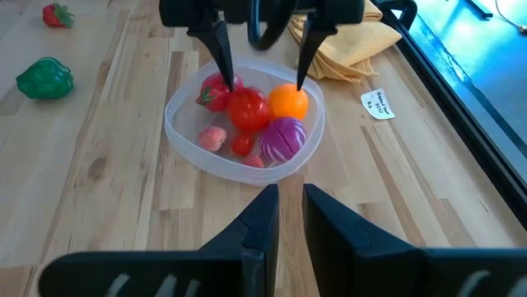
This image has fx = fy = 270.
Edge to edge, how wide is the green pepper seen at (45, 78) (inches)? 2.3in.
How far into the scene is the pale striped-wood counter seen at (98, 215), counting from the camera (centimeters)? 27.2cm.
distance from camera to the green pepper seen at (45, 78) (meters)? 0.337m.
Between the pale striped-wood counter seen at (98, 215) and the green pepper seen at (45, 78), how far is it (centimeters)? 20.3cm.
